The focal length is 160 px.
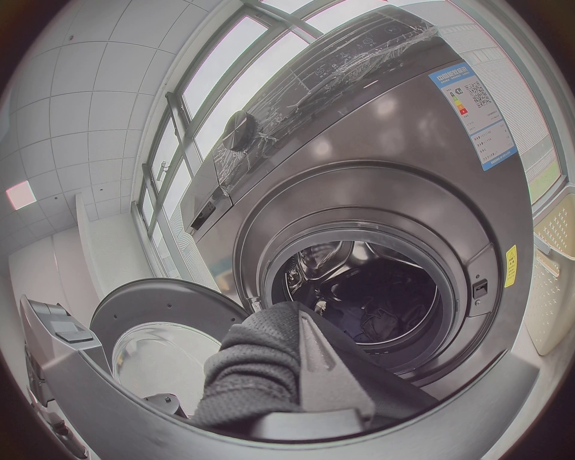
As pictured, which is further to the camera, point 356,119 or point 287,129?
point 287,129

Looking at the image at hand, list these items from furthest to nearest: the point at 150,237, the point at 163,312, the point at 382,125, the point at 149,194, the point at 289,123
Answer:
the point at 150,237 > the point at 149,194 > the point at 163,312 > the point at 289,123 > the point at 382,125

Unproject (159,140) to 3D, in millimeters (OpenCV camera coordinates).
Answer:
(-2021, -1378, 1780)

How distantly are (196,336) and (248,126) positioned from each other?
36.6 centimetres

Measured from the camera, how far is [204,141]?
52.71 inches

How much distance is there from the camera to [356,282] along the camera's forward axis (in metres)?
0.440

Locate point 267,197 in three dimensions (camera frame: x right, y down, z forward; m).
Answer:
(-0.029, -0.043, 0.213)

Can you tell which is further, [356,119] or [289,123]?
[289,123]

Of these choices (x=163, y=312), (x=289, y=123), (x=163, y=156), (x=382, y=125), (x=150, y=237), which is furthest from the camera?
(x=150, y=237)

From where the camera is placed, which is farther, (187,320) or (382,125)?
(187,320)

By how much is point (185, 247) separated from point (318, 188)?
2408mm

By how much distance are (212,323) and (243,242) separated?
0.175 meters

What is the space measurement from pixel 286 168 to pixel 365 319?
0.376m

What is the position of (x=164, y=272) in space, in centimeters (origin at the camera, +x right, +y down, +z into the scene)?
(-269.1, 94.2, 276.7)

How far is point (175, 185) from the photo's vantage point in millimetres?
1783

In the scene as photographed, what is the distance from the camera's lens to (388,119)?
0.116 metres

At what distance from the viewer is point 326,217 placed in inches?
7.38

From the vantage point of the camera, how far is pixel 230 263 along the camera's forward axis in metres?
0.303

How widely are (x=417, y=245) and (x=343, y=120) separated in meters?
0.155

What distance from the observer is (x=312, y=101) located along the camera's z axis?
0.450 ft

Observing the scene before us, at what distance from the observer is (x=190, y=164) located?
1302 millimetres

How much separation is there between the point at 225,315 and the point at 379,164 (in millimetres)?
345

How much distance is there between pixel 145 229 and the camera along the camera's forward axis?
2.889 m
